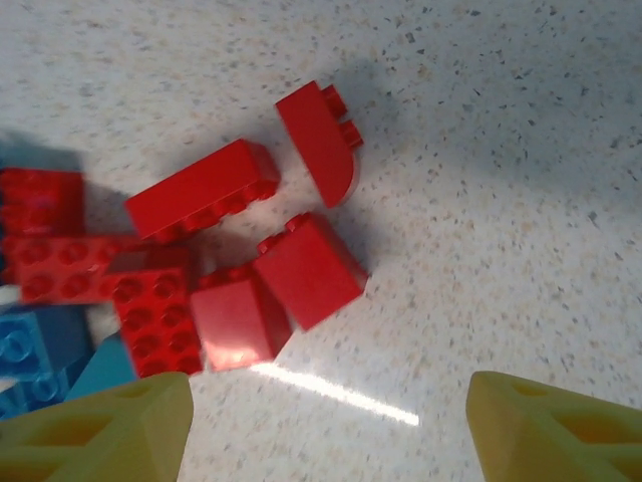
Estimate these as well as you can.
[request] Suppose the red lego seen at (311, 112) and the blue brick seen at (43, 338) swapped positions. From the camera's view, which side of the blue brick seen at (43, 338) would the red lego seen at (311, 112) sit on, left or right?
[reply] Left.
[request] To keep the blue brick seen at (43, 338) in view, which half of the photo should you cover, the left or right?
[reply] Right.
